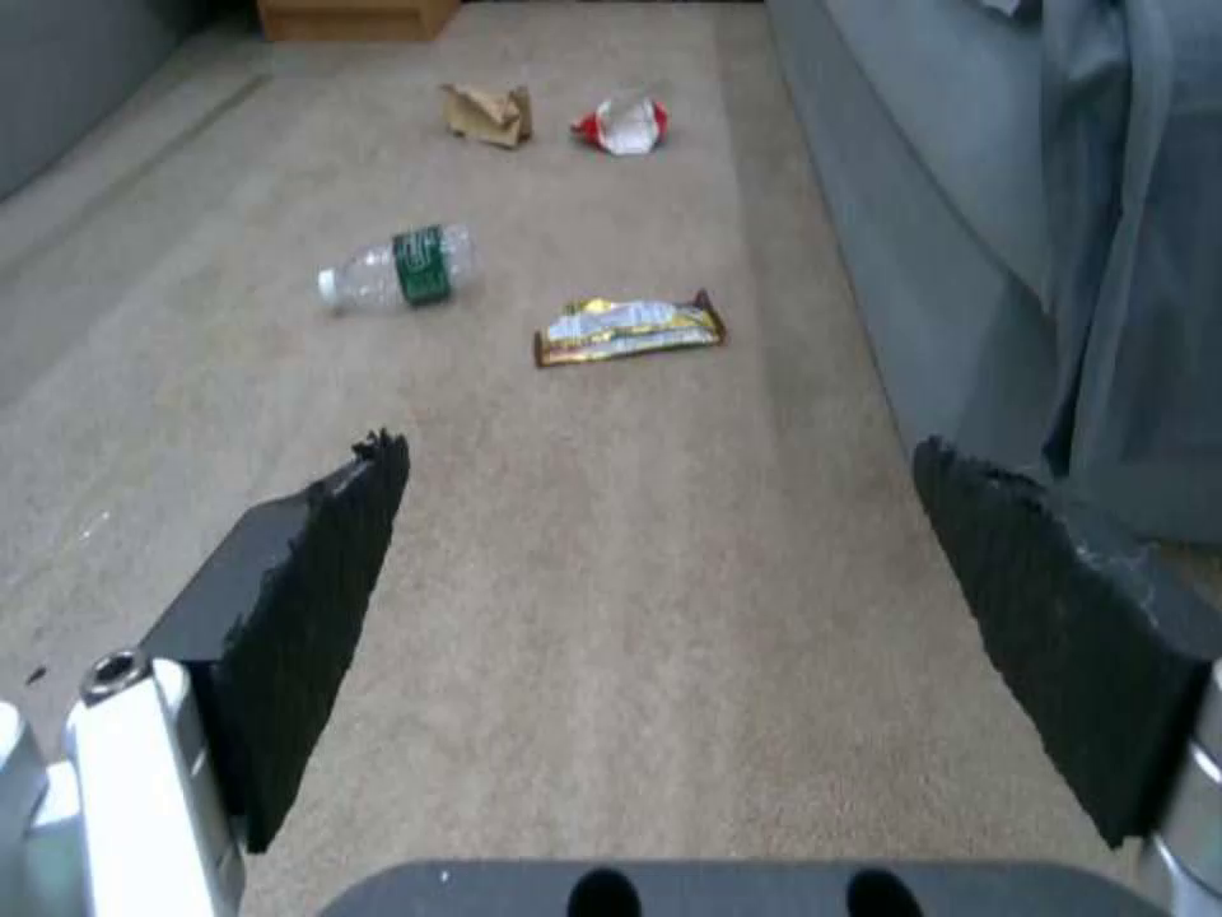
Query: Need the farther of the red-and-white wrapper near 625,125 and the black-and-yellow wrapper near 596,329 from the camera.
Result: The red-and-white wrapper, I'd say.
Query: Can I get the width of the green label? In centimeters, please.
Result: My estimate is 5.5 cm.
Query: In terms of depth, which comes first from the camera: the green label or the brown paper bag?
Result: It's the green label.
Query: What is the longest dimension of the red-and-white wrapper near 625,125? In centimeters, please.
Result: Roughly 15.6 cm at its longest.
